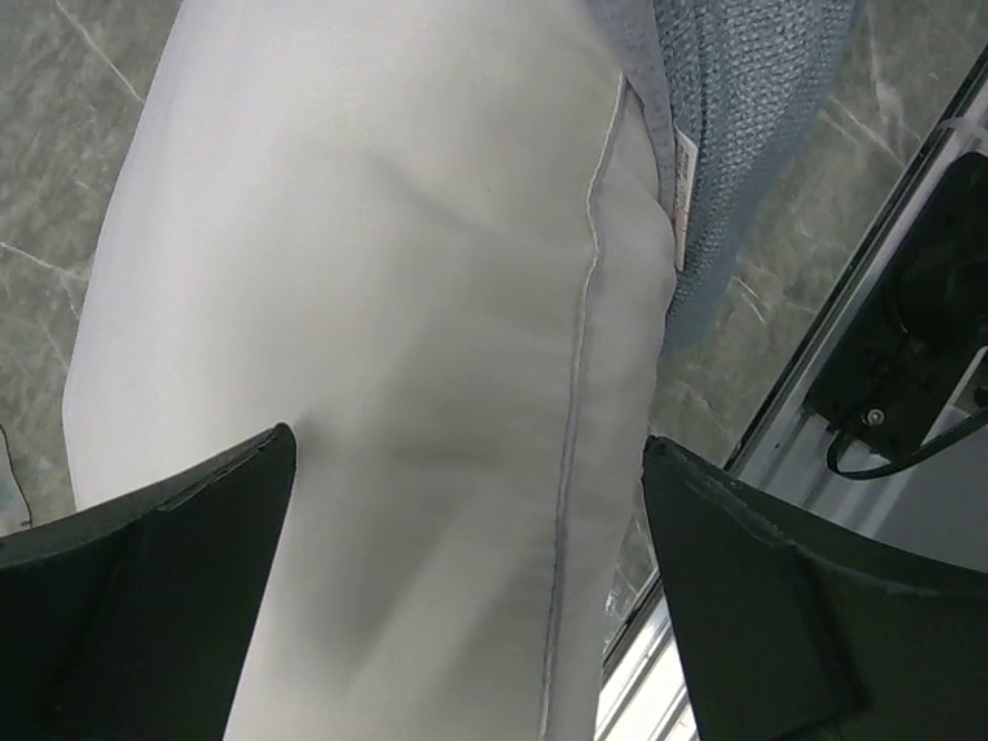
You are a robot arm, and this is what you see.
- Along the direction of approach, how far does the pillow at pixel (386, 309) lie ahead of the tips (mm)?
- approx. 29 mm
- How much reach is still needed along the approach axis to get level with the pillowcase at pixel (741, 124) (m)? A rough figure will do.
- approx. 0.10 m
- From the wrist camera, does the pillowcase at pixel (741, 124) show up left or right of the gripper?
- right
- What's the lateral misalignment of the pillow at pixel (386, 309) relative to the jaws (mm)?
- left: 21 mm
